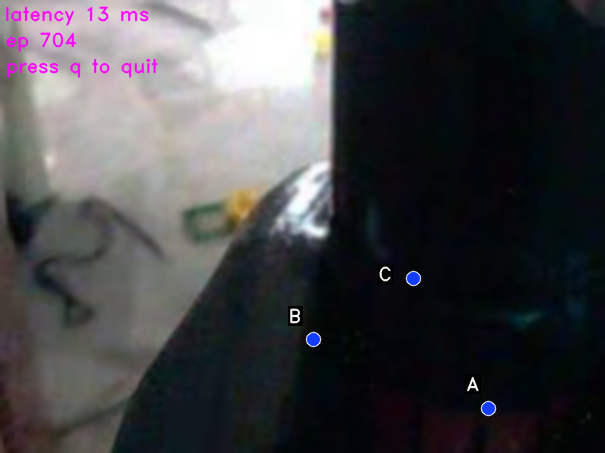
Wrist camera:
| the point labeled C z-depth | 0.06m |
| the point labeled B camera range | 0.07m |
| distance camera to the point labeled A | 0.07m |
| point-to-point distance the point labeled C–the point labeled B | 0.01m |
